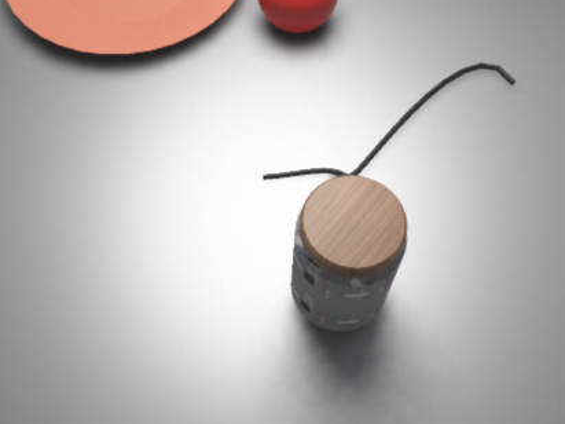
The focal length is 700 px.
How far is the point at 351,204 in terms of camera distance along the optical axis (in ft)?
1.52

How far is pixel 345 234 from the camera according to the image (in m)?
0.45

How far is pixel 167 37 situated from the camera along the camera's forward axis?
0.66 m

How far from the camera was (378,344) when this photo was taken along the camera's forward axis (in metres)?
0.55

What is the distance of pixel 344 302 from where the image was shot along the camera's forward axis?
48.6cm

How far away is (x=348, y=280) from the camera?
1.503 ft

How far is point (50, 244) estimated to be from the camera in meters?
0.58
